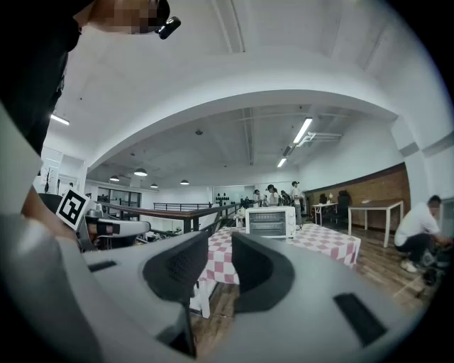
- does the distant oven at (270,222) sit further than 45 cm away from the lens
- yes
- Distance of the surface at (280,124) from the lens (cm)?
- roughly 303.8 cm
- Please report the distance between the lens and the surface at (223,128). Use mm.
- roughly 3360 mm
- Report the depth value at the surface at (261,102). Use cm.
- roughly 100.4 cm
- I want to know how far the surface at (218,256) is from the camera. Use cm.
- roughly 63.0 cm
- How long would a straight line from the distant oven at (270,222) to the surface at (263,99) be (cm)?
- roughly 134.7 cm
